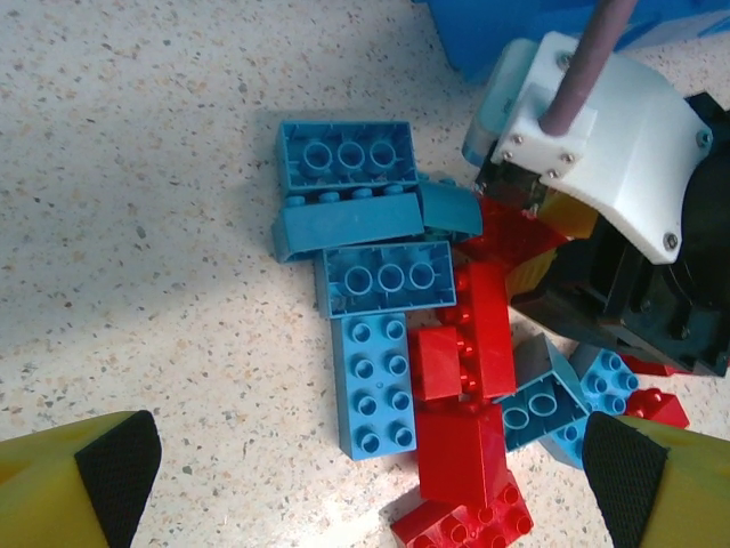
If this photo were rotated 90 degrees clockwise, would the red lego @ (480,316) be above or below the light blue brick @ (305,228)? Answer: below
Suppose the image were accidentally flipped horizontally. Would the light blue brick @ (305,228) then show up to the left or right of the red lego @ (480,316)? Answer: right
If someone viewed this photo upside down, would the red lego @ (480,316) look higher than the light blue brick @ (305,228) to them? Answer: yes
